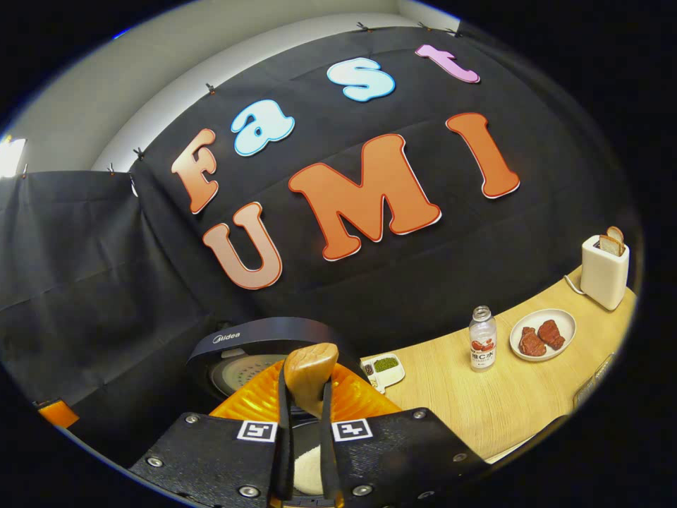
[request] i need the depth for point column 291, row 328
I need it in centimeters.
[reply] 20.0 centimeters
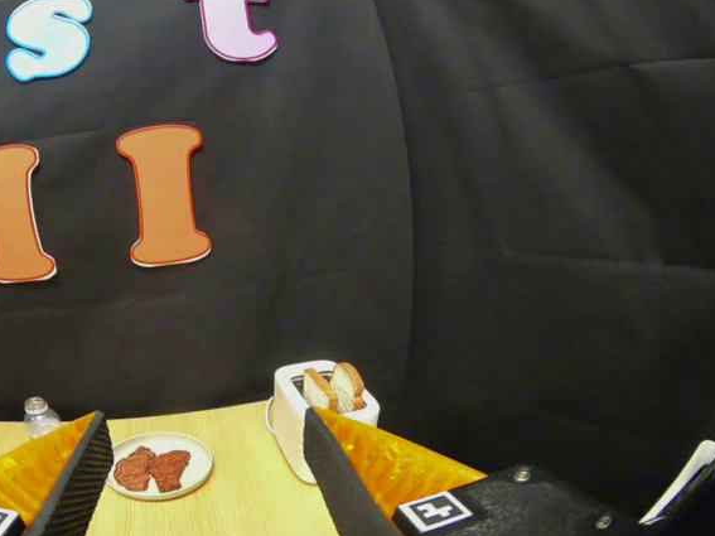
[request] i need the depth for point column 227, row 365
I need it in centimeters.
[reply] 79.4 centimeters
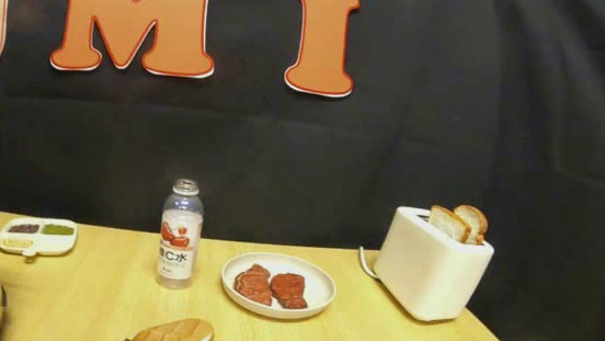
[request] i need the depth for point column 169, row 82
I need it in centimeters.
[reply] 65.1 centimeters
